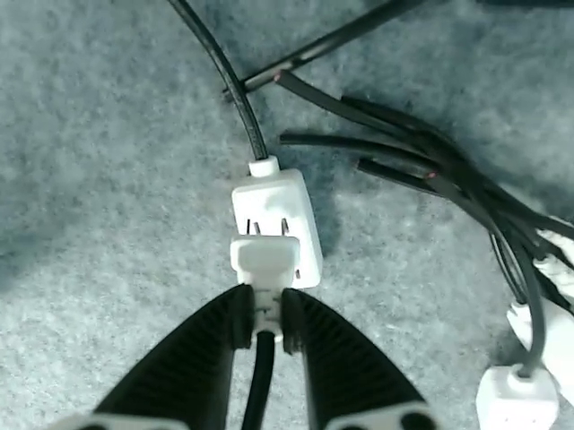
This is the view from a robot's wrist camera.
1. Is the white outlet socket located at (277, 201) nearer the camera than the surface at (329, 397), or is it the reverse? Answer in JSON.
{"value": "surface at (329, 397)"}
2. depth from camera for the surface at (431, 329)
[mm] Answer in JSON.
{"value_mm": 203}
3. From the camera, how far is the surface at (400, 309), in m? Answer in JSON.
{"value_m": 0.199}
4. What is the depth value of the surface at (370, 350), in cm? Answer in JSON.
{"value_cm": 9.6}
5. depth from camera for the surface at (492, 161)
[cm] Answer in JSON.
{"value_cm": 16.7}
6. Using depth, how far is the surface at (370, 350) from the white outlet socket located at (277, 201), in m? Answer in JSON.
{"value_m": 0.079}
